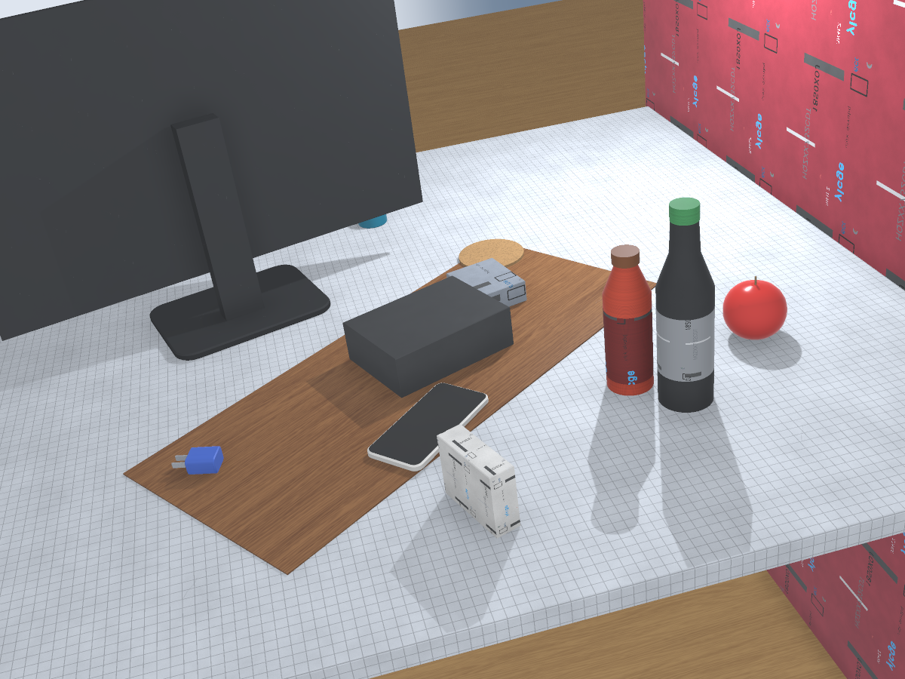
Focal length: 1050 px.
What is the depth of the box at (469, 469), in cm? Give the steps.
Actual size: about 10.6 cm
Endpoints: (437, 441), (519, 514)
Size in pixels = sqrt((519 - 437)^2 + (514 - 441)^2) = 110 px
Distance from the camera = focal length * actual size / size in pixels = 1050 * 10.6 / 110 = 101.2 cm
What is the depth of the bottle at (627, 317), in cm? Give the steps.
Actual size: about 17.2 cm
Endpoints: (624, 244), (631, 395)
Size in pixels = sqrt((631 - 624)^2 + (395 - 244)^2) = 151 px
Distance from the camera = focal length * actual size / size in pixels = 1050 * 17.2 / 151 = 119.6 cm
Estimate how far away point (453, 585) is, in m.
0.94
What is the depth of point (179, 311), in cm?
144.9
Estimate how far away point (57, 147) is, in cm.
123.8
